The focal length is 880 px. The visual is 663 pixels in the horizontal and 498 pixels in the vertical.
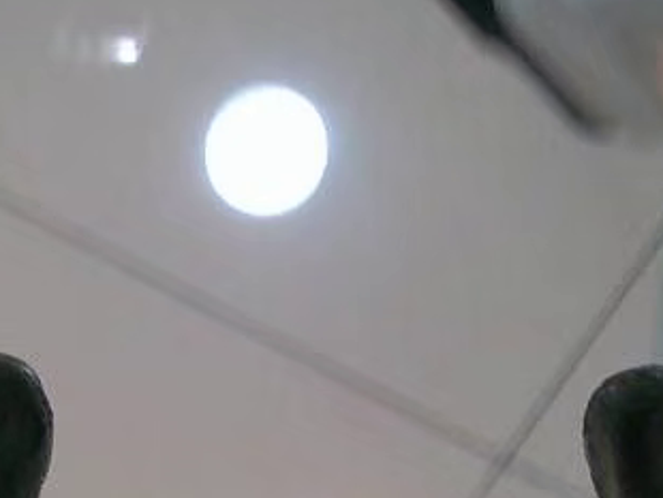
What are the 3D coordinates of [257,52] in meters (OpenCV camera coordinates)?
(-0.053, -0.138, 0.626)

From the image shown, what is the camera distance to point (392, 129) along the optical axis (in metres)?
0.631

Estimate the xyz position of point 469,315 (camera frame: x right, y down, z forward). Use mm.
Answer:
(101, 50, 659)

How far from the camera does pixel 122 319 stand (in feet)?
2.215

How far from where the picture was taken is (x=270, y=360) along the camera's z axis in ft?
2.228

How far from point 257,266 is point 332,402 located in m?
0.122

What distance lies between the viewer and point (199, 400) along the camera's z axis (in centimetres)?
68.9

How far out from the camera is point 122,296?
671 millimetres

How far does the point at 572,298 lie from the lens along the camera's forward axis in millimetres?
648

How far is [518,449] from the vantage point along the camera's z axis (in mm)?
670

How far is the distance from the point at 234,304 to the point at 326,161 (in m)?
0.132

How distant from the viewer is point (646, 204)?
2.046 feet

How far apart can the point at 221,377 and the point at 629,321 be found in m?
0.308

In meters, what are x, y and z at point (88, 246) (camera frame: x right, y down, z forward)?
(-0.188, -0.001, 0.663)

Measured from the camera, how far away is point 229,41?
0.625 m
